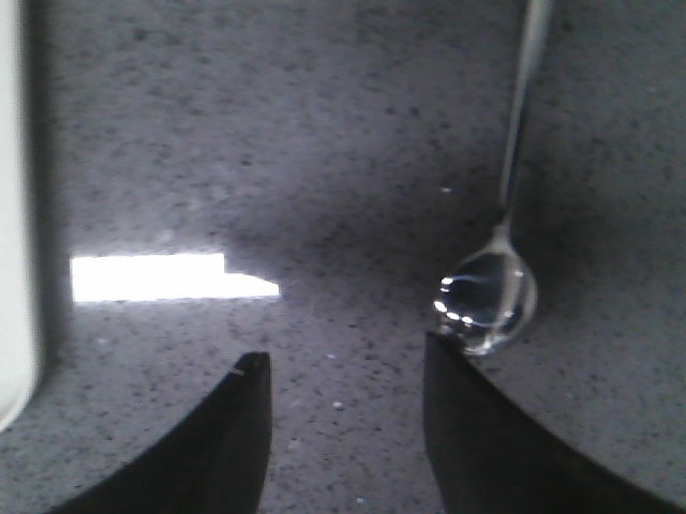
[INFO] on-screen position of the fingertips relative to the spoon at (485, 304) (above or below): below
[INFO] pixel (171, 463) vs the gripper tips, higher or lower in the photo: lower
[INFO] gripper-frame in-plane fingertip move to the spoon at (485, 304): right by 5.2 centimeters, then down by 2.1 centimeters
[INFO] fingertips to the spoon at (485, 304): 10.0 centimeters
